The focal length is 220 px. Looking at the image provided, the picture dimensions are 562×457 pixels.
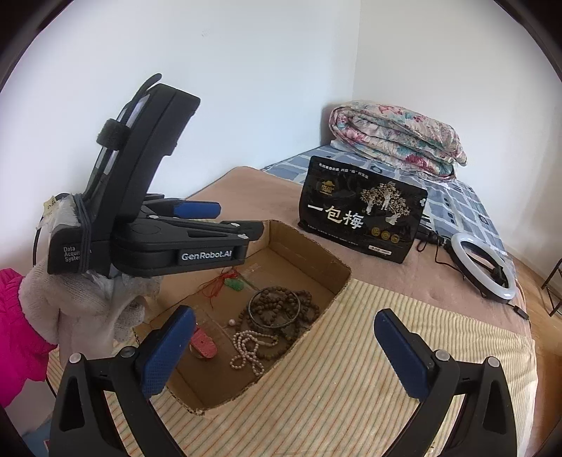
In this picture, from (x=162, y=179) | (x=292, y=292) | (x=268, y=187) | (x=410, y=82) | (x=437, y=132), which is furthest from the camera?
(x=410, y=82)

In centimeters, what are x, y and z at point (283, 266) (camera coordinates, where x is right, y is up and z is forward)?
(0.3, -3.6, 35.1)

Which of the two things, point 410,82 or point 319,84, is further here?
point 410,82

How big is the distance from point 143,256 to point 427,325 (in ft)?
1.220

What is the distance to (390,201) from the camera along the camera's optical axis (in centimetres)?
35.6

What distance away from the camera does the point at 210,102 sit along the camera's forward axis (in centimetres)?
44.7

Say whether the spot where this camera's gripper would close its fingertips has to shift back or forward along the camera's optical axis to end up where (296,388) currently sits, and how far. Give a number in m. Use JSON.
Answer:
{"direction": "forward", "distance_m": 0.080}

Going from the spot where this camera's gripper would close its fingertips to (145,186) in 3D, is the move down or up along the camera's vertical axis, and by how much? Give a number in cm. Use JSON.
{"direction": "up", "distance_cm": 6.6}

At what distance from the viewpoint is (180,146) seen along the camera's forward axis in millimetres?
443

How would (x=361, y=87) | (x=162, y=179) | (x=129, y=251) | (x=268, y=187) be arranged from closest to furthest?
(x=129, y=251) < (x=162, y=179) < (x=268, y=187) < (x=361, y=87)

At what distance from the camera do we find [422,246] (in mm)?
440

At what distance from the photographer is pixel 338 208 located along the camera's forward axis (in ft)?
1.314

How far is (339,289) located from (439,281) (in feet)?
0.799

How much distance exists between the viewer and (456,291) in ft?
1.088

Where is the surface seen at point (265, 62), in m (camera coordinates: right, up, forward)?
(-0.054, 0.579, 0.507)

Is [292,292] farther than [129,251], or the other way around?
[292,292]

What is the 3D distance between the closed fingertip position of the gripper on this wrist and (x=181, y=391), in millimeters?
159

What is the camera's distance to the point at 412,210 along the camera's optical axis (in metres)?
0.342

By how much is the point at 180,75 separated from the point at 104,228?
0.471 meters

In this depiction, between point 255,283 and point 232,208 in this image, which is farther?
point 232,208

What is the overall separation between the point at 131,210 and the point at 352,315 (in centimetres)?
29.6

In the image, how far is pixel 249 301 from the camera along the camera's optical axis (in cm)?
29.6

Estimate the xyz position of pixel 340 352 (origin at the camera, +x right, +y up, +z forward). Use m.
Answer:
(0.074, -0.138, 0.246)

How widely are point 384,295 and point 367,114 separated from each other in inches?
36.68

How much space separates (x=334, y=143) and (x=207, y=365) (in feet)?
3.727

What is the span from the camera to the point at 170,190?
475 mm

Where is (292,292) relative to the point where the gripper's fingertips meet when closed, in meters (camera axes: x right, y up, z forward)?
(0.012, -0.030, 0.165)
